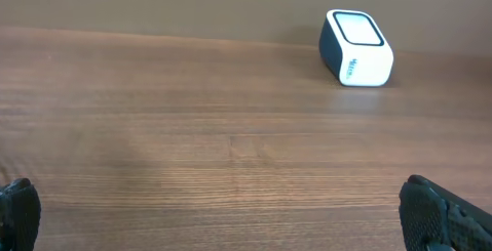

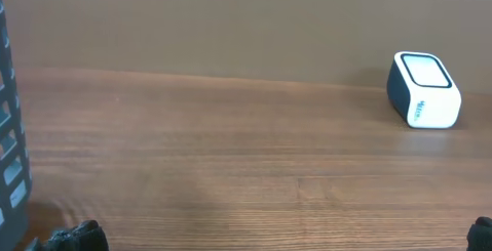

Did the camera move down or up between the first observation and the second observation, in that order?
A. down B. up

B. up

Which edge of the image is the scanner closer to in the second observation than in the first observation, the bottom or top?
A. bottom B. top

A. bottom

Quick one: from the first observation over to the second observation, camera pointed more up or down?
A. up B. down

A. up

